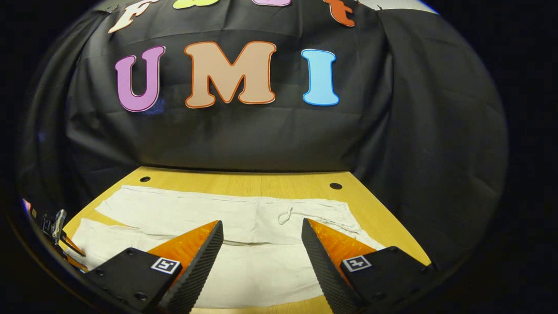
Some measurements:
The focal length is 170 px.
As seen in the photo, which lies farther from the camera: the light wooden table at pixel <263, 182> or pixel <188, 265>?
light wooden table at pixel <263, 182>
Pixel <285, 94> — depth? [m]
0.665
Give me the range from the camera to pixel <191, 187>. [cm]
60.9
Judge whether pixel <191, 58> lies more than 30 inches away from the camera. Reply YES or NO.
NO
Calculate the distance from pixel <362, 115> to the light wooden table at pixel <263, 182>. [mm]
608
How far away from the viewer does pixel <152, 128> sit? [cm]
58.1
